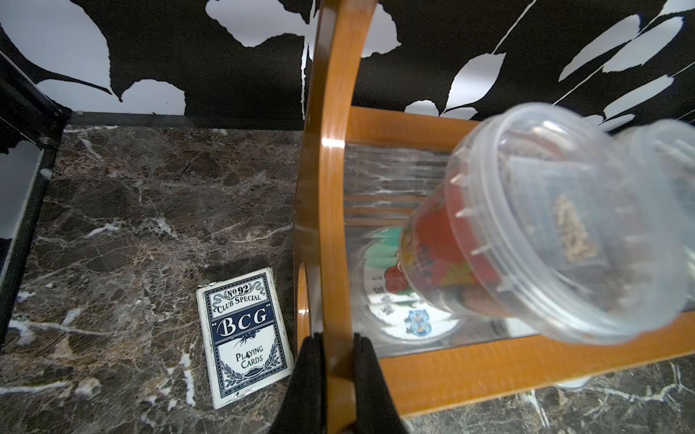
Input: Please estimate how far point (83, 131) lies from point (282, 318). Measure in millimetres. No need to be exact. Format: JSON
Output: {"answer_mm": 286}
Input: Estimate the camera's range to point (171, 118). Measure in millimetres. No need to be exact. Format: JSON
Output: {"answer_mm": 306}
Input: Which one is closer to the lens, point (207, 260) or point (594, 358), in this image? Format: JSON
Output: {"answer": "point (594, 358)"}
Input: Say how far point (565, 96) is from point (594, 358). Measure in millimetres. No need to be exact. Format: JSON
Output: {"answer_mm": 458}
